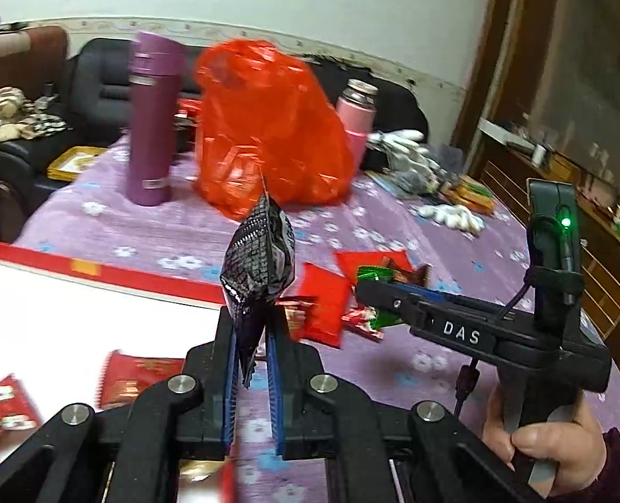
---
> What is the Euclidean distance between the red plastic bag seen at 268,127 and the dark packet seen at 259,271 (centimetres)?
approximately 37.5 centimetres
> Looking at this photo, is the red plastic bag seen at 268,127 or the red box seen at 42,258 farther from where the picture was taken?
the red plastic bag
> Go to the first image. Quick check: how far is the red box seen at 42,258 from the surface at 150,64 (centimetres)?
approximately 24.0 centimetres
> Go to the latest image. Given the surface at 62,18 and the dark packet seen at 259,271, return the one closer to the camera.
the dark packet seen at 259,271
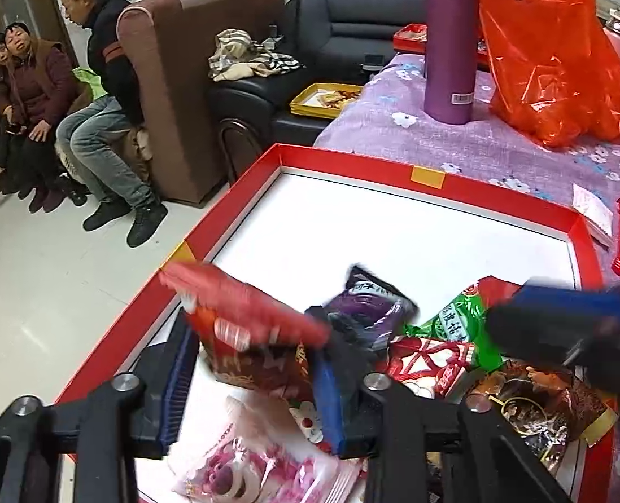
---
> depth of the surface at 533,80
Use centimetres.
approximately 31.9 centimetres
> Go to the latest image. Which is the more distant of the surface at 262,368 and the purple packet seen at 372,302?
the purple packet seen at 372,302
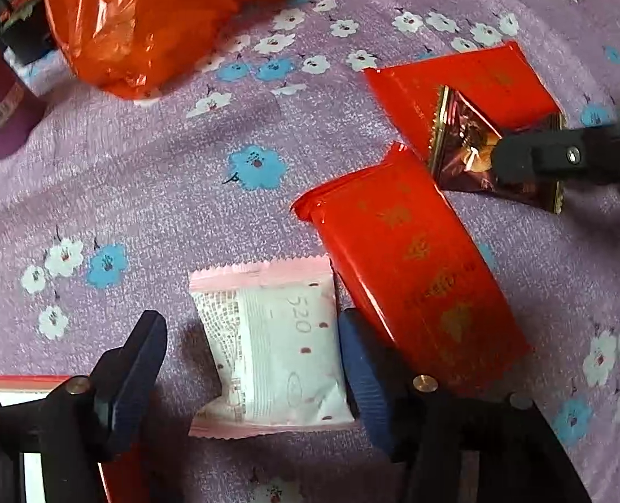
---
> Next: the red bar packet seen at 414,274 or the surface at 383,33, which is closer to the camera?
the red bar packet seen at 414,274
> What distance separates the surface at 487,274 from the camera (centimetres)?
approximately 12.0 centimetres
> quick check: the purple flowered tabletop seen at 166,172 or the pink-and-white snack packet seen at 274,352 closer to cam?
the pink-and-white snack packet
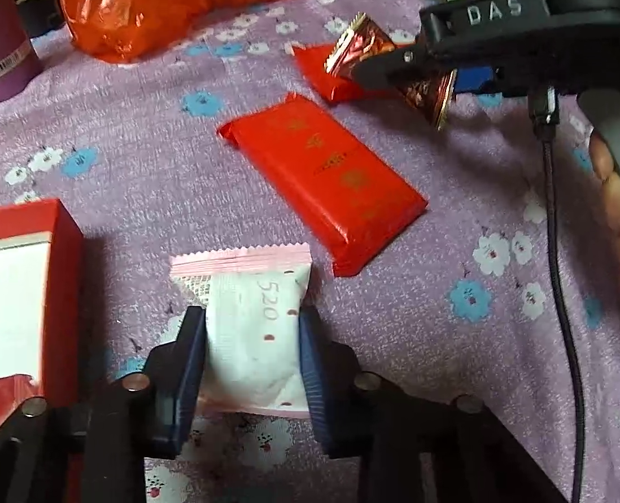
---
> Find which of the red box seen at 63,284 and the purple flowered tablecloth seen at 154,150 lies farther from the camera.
the purple flowered tablecloth
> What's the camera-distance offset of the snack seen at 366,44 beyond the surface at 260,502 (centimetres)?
approximately 6.9 centimetres
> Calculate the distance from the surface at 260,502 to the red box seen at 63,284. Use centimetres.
approximately 11.4 centimetres
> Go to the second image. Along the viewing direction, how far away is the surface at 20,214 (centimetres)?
approximately 165.6 centimetres
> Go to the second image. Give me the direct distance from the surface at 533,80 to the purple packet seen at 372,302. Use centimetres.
approximately 36.4 centimetres
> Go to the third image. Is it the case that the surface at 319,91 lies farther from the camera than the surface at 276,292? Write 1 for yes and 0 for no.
1
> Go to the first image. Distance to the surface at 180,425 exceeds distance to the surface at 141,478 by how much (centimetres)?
approximately 2.1 centimetres
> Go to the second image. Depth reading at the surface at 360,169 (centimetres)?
approximately 26.3 centimetres
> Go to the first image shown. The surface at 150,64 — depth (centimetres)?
approximately 31.6 centimetres
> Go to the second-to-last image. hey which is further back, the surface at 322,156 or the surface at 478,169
the surface at 322,156
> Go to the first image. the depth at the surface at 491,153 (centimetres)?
approximately 147.3 centimetres
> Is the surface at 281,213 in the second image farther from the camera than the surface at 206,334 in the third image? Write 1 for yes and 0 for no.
1
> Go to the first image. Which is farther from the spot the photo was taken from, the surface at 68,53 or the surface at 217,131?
the surface at 68,53
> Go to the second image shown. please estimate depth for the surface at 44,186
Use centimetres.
approximately 166.4 centimetres
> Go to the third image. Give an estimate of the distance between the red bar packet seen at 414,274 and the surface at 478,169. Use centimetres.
approximately 5.6 centimetres
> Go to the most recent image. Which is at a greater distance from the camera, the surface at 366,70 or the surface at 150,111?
the surface at 150,111
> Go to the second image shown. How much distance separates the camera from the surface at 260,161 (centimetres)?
approximately 26.0 centimetres
